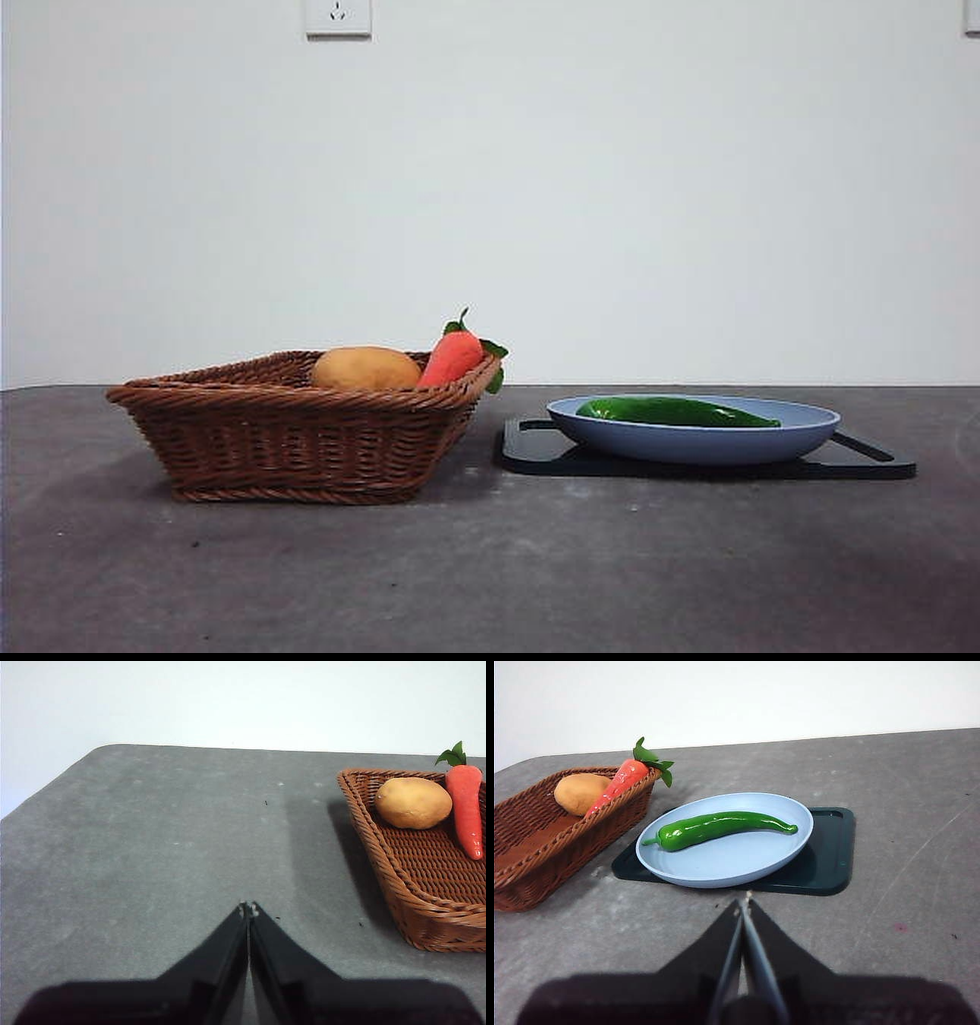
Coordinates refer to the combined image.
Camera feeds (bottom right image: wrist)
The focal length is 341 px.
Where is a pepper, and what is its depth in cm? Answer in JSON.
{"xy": [720, 827], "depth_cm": 40.5}
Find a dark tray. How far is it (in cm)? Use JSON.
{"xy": [829, 860], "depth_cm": 35.1}
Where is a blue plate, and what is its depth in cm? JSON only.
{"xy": [722, 862], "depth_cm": 37.3}
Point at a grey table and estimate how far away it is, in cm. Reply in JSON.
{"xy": [919, 813], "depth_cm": 40.5}
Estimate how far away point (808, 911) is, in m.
0.300
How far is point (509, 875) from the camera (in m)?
0.304
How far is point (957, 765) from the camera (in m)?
0.500
